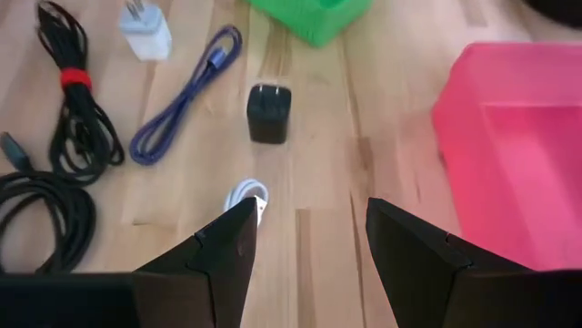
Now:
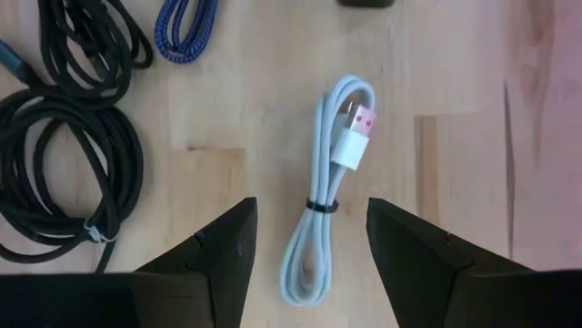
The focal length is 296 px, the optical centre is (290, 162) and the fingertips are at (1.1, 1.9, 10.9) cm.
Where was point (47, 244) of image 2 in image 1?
out of view
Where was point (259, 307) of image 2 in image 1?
out of view
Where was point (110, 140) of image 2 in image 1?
[75, 210]
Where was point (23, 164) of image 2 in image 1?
out of view
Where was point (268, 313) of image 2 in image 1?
out of view
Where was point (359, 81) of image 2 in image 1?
[257, 182]
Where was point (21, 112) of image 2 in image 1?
[10, 186]
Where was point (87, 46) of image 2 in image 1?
[81, 146]
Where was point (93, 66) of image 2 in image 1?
[79, 160]
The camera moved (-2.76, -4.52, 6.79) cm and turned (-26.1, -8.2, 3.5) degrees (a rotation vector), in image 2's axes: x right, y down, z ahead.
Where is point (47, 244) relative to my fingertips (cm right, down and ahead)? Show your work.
Match in image 1: out of view, so can't triangulate
Depth by eye ~ 16.2 cm
Right of the camera ~ -13.5 cm
Down from the camera ~ 4.6 cm
From the fingertips = (right, down, depth) - fingertips = (-13.5, 4.6, 16.2) - (1.1, 1.9, 10.9) = (-14.6, 2.7, 5.3) cm
Between the fingers? no
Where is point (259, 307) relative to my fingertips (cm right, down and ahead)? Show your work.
Match in image 1: out of view, so can't triangulate
Depth by eye ~ 15.9 cm
Right of the camera = (x - centre x) * depth / focal length = (259 - 290) * 15.9 / 296 = -1.7 cm
Down from the camera = (y - centre y) * depth / focal length = (307 - 162) * 15.9 / 296 = 7.8 cm
From the fingertips = (right, down, depth) - fingertips = (-1.7, 7.8, 15.9) - (1.1, 1.9, 10.9) = (-2.8, 5.9, 5.0) cm
Between the fingers? no
